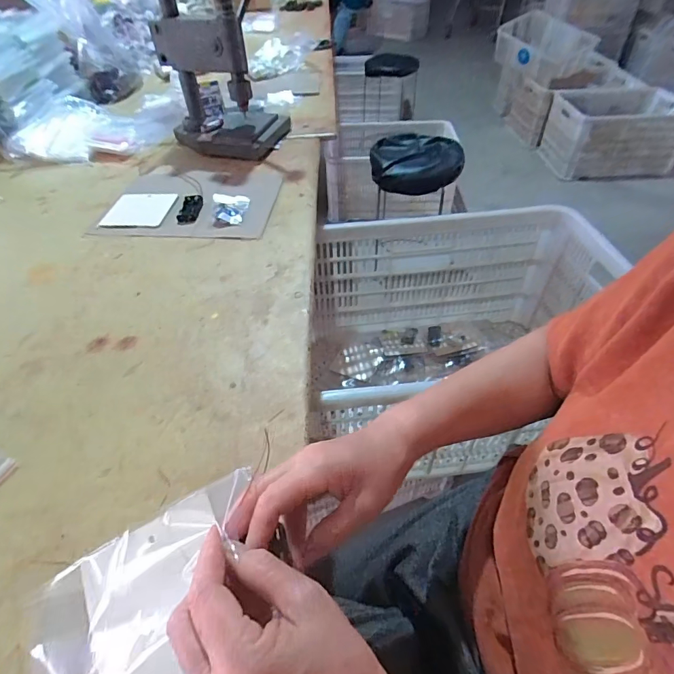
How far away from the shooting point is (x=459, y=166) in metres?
1.425

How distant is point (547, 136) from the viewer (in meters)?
2.405

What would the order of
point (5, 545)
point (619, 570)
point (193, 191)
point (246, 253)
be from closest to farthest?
point (619, 570) < point (5, 545) < point (246, 253) < point (193, 191)

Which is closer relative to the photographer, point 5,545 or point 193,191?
point 5,545

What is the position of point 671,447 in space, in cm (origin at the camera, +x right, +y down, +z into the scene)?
(18.8, 6.2, 23.2)

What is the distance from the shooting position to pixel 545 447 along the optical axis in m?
0.322

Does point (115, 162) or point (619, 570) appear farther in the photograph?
point (115, 162)

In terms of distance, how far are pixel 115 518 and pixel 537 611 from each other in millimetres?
334

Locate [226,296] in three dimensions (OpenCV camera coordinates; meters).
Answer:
(-0.142, -0.052, 0.531)

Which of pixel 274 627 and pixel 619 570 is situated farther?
pixel 619 570

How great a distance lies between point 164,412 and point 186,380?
0.042 meters

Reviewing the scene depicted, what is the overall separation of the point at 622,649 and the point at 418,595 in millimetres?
224

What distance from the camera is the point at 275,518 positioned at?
10.63 inches

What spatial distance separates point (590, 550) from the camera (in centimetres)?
25.9

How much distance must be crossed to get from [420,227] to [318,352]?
1.260 feet

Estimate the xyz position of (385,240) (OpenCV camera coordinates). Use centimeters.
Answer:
(10.0, -19.9, 85.0)

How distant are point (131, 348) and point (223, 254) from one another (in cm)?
19.5

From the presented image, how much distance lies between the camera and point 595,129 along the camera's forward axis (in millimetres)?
2207

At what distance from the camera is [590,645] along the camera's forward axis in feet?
0.804

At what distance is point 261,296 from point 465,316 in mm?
654

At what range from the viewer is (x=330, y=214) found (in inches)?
76.94

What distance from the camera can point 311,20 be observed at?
197.8 centimetres

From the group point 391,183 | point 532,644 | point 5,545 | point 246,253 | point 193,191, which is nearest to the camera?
point 532,644
